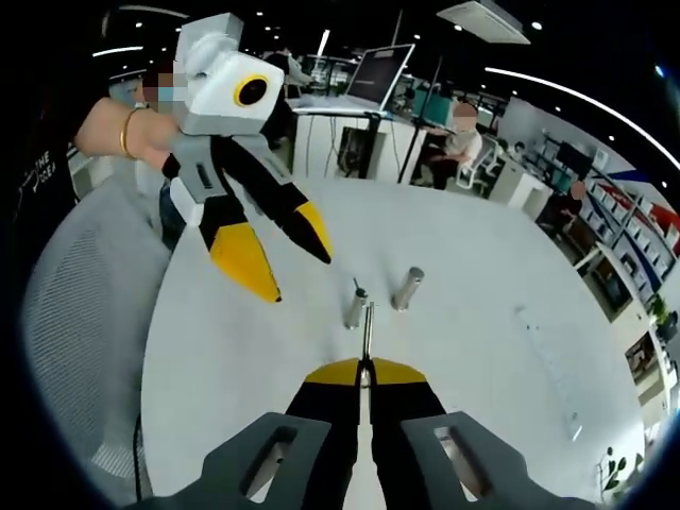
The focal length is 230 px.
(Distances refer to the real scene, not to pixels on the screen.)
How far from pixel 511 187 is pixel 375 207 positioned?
3.072 meters

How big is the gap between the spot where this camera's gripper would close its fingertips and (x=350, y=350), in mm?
118

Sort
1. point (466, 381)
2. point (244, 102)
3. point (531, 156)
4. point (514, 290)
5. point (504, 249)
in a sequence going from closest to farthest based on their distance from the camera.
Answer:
point (244, 102), point (466, 381), point (514, 290), point (504, 249), point (531, 156)

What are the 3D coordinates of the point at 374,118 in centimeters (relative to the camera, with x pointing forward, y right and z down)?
(52.1, 5.8, -38.0)

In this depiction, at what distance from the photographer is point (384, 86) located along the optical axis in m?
0.495

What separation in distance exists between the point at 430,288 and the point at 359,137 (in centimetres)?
239.1

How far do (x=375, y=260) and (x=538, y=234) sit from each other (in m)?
0.761

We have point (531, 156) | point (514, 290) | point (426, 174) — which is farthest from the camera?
point (531, 156)

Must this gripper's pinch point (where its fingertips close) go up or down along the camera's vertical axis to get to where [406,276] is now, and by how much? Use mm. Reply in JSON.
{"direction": "up", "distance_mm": 41}

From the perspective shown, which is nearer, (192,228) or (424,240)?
(192,228)

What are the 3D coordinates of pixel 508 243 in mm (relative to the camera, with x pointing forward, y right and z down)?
(512, 425, -43)

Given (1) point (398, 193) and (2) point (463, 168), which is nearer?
(1) point (398, 193)

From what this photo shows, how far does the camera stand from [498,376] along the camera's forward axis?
0.233 m

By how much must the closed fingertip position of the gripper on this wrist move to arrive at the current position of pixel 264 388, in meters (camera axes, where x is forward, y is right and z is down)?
(0.059, -0.092, 0.066)

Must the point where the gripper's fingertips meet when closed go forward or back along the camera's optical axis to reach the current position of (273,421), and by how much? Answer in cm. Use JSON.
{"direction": "back", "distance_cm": 7.4}

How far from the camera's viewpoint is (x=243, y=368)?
193 millimetres

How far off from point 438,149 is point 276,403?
2462mm

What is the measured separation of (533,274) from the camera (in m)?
0.438

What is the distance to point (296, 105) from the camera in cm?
50.3

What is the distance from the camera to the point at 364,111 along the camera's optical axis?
19.78 inches

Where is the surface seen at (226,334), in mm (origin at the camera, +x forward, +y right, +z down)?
(215, -142, 84)

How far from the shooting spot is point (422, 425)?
0.163 ft

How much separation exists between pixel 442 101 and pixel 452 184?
914 mm

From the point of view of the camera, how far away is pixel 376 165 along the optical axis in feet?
6.564

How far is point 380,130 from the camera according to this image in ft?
5.808

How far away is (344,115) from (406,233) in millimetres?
394

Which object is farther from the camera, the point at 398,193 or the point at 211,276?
the point at 398,193
